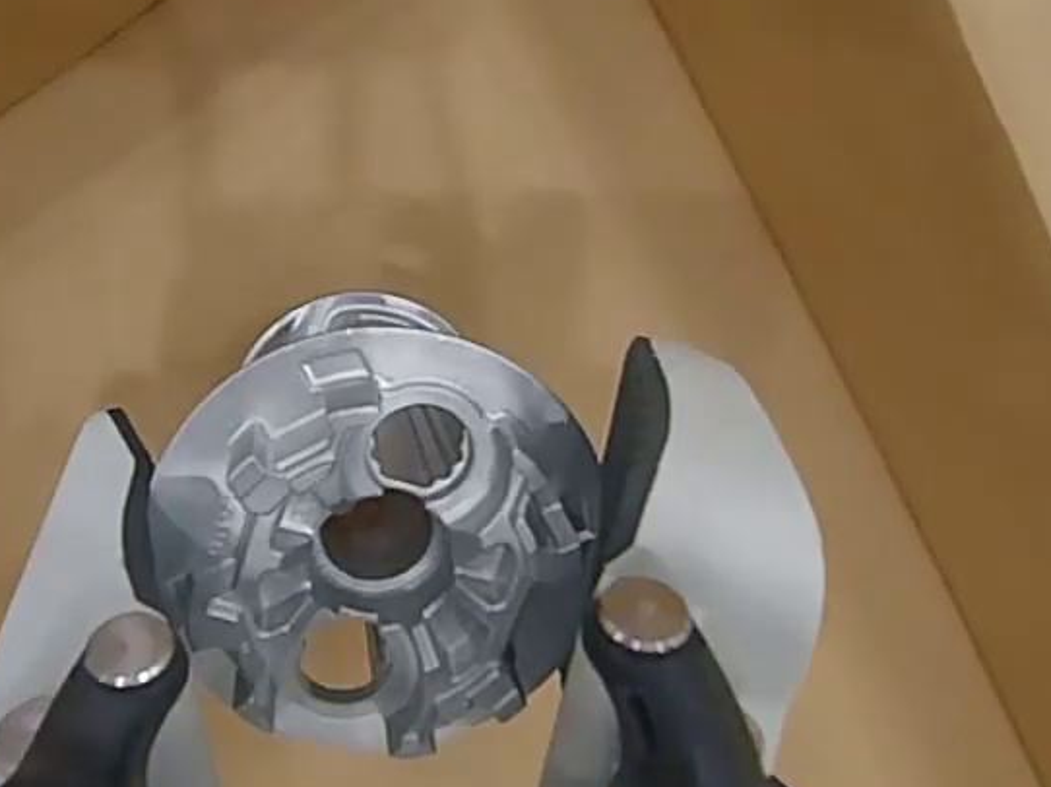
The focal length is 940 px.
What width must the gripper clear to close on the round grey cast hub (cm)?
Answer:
The breadth of the round grey cast hub is about 5cm.
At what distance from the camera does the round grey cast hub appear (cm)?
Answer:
The z-distance from the camera to the round grey cast hub is 11cm.
